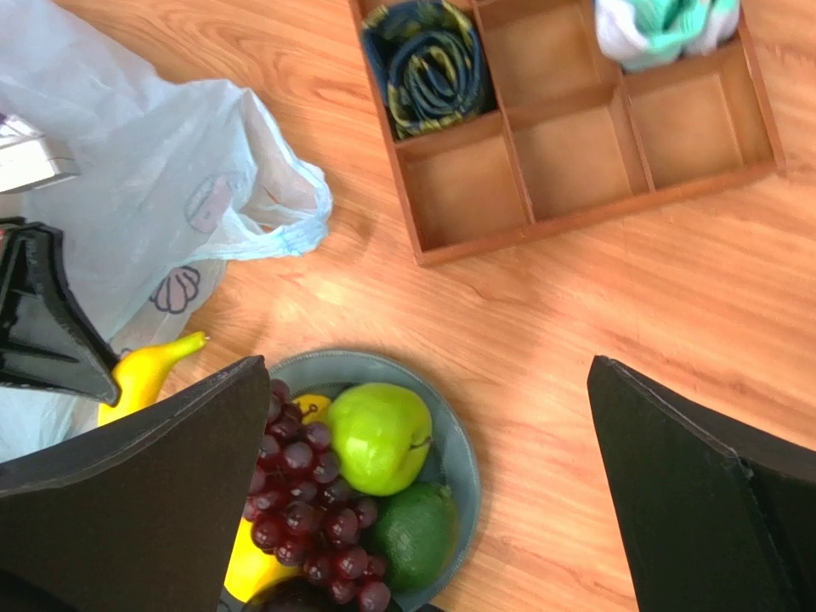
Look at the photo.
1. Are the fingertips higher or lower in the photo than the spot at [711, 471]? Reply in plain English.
In the photo, the fingertips appear higher than the spot at [711, 471].
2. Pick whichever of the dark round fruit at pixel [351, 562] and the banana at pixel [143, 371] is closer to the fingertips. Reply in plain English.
It's the dark round fruit that's closer.
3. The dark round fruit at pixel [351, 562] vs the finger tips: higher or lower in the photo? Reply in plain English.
The dark round fruit at pixel [351, 562] is lower in the photo.
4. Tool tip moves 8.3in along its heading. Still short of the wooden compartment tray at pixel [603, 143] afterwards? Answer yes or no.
yes
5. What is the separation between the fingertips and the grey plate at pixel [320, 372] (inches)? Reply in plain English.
Looks like 12.0in.
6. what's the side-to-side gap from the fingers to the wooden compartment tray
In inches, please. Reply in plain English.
Approximately 5.3in right.
